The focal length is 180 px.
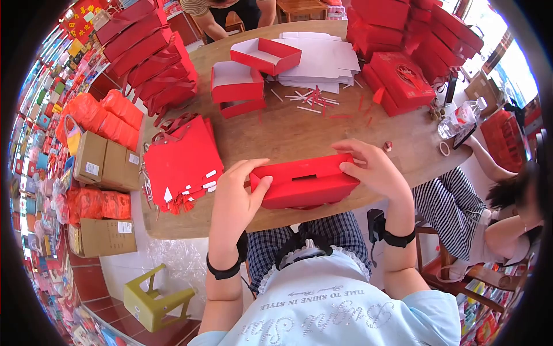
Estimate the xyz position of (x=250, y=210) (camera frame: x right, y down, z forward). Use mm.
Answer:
(-38, 47, 236)

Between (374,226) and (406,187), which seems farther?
(374,226)

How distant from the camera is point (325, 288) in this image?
0.695ft

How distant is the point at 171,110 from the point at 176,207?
0.328m

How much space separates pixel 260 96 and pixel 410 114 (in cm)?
46.9

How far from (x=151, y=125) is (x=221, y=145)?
0.345m

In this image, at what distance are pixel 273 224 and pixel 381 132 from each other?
15.14 inches

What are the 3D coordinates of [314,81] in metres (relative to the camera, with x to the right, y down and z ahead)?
(0.108, -0.278, 0.468)

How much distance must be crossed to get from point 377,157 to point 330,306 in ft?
0.710

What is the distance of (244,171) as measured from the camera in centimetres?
24.9

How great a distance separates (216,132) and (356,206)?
417 mm

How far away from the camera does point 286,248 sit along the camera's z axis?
1.802 feet

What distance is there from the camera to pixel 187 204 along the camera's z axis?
42.8cm

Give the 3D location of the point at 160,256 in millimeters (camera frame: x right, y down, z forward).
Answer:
(-947, 652, 1076)

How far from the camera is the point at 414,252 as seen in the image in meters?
0.253

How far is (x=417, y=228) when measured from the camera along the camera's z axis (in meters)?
0.852

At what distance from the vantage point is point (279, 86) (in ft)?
1.590

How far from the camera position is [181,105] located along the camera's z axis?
0.488 metres

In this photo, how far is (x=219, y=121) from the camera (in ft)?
1.560
